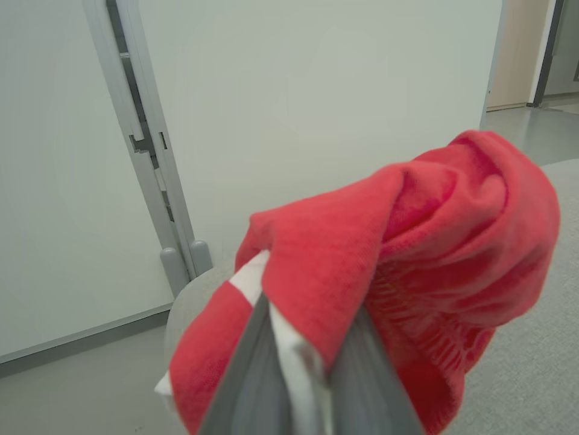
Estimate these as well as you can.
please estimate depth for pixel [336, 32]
About 669 millimeters.
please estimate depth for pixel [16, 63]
About 490 millimeters.
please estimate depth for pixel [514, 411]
About 215 millimeters.
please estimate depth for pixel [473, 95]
About 900 millimeters.
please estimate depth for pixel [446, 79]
About 835 millimeters.
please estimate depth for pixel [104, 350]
About 750 millimeters.
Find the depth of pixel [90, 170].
About 598 millimeters.
